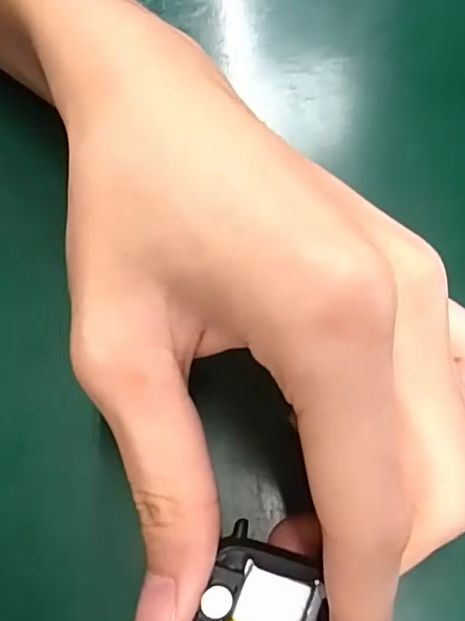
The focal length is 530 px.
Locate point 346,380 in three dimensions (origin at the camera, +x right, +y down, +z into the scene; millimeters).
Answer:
(21, 13, 96)

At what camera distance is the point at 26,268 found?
0.18 meters

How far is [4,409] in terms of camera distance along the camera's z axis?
16.6 cm

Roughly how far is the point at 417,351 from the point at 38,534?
115 millimetres

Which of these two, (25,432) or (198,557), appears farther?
(25,432)

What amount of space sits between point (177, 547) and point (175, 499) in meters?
0.01

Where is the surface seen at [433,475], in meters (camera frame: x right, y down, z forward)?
(0.044, 0.036, 0.113)

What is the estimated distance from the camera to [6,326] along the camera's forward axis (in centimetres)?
17.8

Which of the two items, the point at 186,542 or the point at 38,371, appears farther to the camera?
the point at 38,371

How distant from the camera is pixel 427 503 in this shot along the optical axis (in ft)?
0.37

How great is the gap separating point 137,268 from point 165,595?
7.1 centimetres

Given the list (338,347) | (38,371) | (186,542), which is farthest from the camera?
(38,371)

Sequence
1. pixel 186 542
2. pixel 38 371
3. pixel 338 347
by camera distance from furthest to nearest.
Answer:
pixel 38 371
pixel 186 542
pixel 338 347

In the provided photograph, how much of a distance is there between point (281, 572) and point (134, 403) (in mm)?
54

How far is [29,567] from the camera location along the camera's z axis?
147 millimetres

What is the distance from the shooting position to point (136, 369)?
0.388ft

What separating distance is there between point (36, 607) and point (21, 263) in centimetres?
10.5

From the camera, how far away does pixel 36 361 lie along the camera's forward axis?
0.17 m

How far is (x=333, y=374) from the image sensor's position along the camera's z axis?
9.5 centimetres

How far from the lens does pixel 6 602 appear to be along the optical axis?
0.14 metres

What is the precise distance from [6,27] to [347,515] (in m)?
0.17

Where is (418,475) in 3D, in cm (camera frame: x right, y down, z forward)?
(4.1, 3.6, 11.4)

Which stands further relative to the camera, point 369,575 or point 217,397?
point 217,397
